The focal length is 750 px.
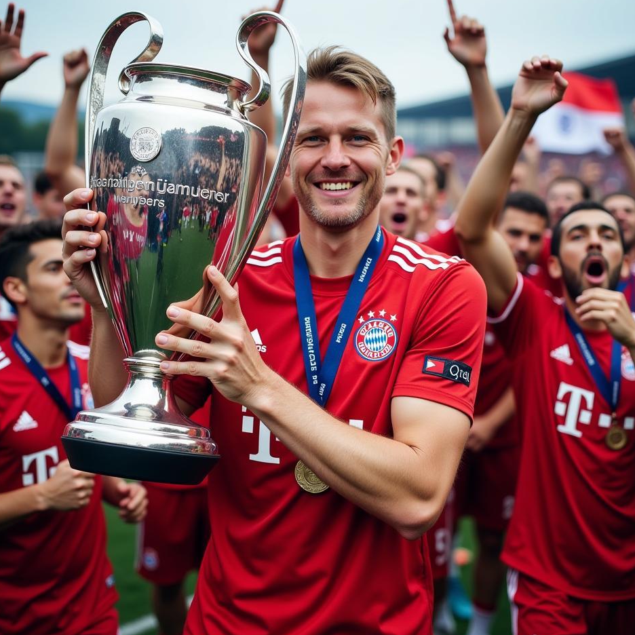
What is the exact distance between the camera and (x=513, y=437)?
4618 millimetres

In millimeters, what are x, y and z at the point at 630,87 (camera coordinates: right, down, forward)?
(11317, -8323, 27092)

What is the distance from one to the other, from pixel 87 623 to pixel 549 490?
6.11 ft

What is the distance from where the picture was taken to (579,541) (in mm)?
2854

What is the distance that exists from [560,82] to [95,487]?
2.33 meters

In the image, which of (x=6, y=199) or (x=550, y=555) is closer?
(x=550, y=555)

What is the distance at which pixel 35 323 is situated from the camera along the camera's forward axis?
3.07 meters

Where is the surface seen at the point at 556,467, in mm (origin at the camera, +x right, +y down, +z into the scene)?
(946, 591, 2942)

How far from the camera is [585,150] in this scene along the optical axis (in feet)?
33.8

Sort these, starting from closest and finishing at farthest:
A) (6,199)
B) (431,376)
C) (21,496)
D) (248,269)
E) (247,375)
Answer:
1. (247,375)
2. (431,376)
3. (248,269)
4. (21,496)
5. (6,199)

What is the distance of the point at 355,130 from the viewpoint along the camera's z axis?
1.92 metres

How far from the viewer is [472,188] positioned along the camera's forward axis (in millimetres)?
2756

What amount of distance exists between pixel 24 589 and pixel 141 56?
204cm

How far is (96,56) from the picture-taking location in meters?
1.78

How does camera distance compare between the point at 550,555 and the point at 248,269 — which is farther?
the point at 550,555

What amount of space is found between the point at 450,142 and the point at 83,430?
38.3 m

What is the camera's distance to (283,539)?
185 centimetres

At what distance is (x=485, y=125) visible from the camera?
3.25 m

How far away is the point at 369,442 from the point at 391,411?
0.79 feet

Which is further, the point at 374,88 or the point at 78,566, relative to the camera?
the point at 78,566

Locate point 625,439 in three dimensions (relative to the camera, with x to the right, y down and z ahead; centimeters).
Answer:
(119, 47, 288)

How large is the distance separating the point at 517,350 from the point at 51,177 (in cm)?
280

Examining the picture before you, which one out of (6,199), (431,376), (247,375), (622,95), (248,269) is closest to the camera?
(247,375)
